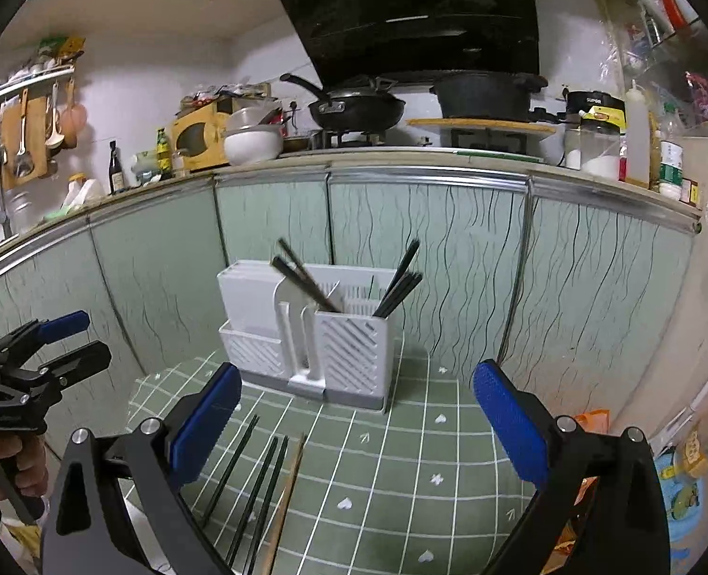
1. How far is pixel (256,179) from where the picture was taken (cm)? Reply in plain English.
Along the camera's viewing axis, pixel (256,179) is 75.4 centimeters out.
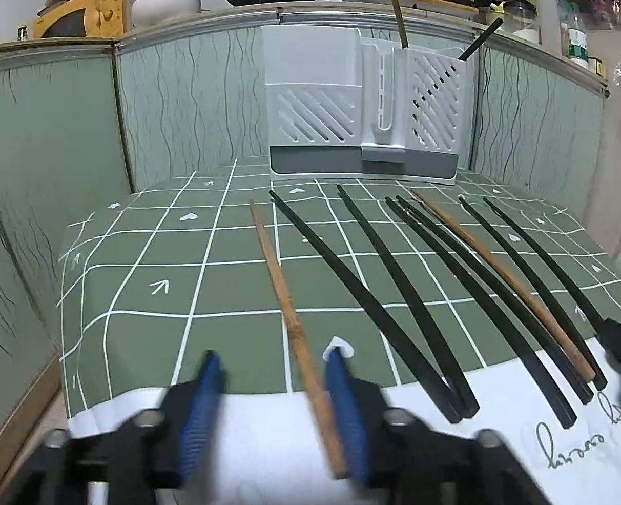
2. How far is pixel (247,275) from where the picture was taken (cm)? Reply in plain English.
Along the camera's viewing axis, pixel (247,275) is 18.6 centimeters out.
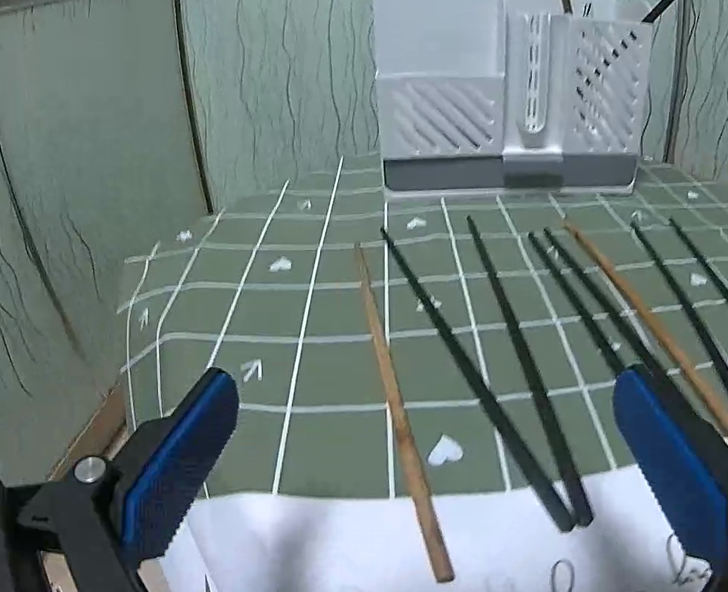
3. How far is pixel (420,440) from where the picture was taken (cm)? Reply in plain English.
Along the camera's viewing axis, pixel (420,440) is 19.8 centimeters out.
